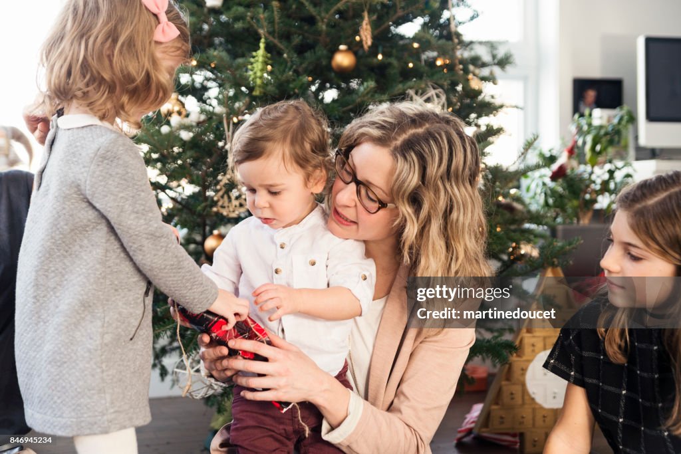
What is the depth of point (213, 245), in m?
2.141
